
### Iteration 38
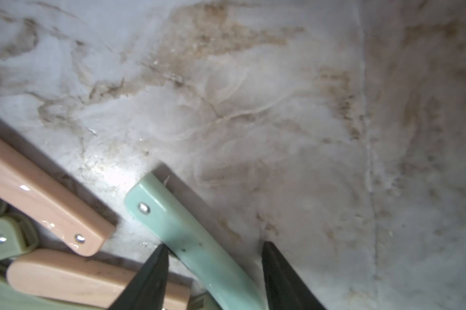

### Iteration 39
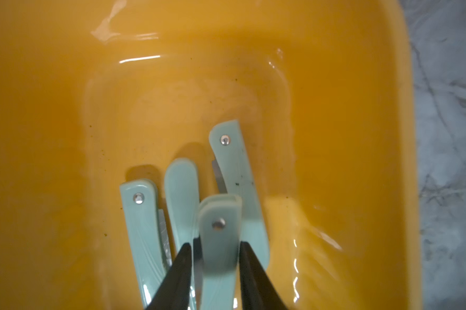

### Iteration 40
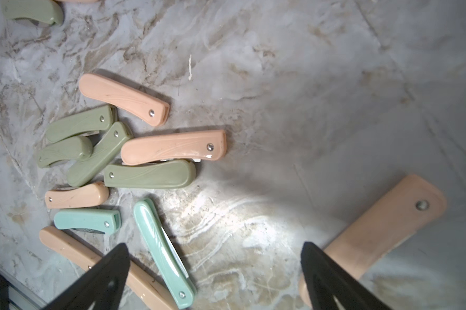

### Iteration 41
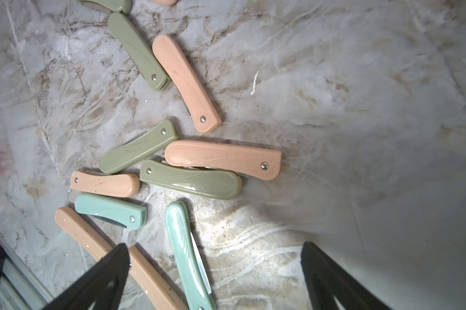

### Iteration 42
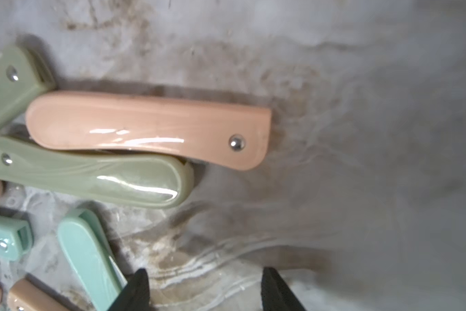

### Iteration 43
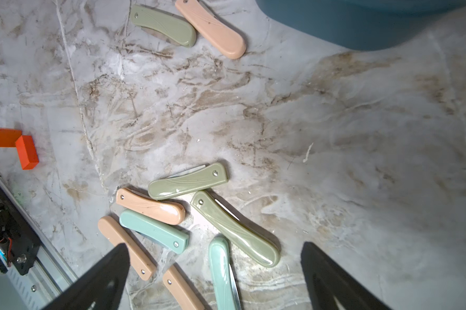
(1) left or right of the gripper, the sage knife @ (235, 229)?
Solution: right
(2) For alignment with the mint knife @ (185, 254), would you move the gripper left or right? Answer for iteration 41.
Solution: left
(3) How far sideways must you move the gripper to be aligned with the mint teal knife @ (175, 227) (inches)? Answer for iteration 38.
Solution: left 0.8 in
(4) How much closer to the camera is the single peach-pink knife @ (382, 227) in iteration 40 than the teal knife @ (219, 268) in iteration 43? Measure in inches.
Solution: 3.0 in
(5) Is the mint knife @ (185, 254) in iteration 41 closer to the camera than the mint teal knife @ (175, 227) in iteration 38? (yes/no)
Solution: no
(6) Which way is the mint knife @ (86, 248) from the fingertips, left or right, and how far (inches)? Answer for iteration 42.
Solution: left 2.3 in
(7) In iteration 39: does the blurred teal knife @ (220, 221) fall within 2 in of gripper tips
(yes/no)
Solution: yes
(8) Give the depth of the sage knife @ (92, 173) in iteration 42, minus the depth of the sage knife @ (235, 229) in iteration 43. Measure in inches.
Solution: -3.0 in
